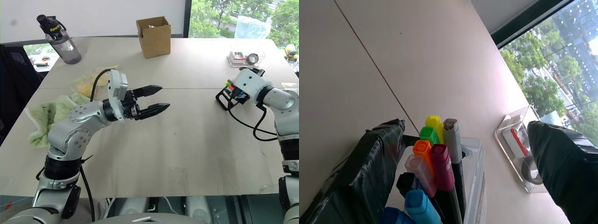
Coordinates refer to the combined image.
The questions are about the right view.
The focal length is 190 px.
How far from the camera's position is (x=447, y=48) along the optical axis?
34.3 centimetres

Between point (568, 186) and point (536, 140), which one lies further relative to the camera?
point (536, 140)

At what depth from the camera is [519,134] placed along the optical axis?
0.337 meters

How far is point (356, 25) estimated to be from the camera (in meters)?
0.216

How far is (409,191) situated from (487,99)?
0.312 m

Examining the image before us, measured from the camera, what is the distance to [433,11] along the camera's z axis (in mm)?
360

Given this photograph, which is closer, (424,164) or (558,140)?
(558,140)

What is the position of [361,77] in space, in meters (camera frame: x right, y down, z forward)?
(-0.091, -0.037, 0.197)

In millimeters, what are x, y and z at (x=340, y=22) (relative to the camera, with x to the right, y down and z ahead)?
(-119, -100, 202)

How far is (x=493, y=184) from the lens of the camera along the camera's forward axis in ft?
0.948

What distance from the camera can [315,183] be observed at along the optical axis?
0.137m

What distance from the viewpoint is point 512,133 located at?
0.330 meters

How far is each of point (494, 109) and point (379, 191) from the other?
13.50 inches

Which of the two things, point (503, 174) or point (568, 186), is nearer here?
point (568, 186)

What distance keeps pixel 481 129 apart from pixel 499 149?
0.183 ft

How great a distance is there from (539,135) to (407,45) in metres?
0.233

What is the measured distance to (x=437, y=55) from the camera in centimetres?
31.1
